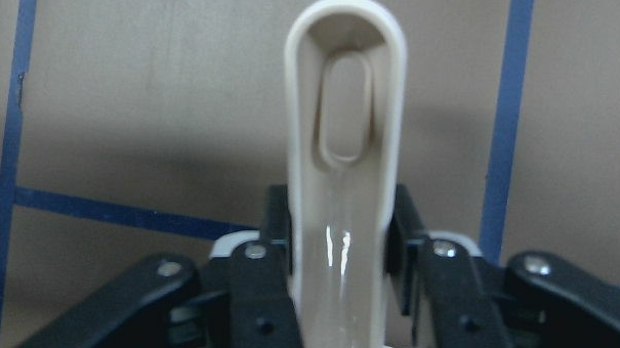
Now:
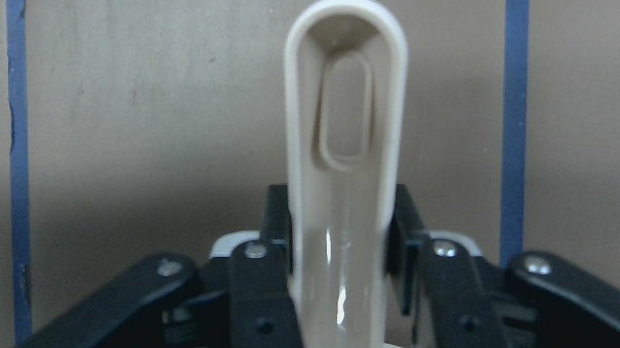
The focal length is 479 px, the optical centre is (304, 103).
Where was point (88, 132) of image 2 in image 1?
out of view
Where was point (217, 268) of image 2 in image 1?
on the gripper
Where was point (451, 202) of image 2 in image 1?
[453, 39]
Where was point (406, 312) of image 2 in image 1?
on the gripper
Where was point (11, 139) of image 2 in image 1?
out of view
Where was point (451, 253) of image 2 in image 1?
on the gripper
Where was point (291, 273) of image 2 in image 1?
moved
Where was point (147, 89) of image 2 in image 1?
out of view
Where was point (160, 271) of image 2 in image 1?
on the gripper
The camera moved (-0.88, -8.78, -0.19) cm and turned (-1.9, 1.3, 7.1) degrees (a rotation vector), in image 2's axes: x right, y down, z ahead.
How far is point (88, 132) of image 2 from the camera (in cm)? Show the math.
In image 1: out of view, so can't triangulate
Depth ≈ 23.7 cm
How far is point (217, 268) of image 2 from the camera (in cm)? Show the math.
In image 1: it moves with the camera, so can't triangulate
Depth ≈ 10.9 cm
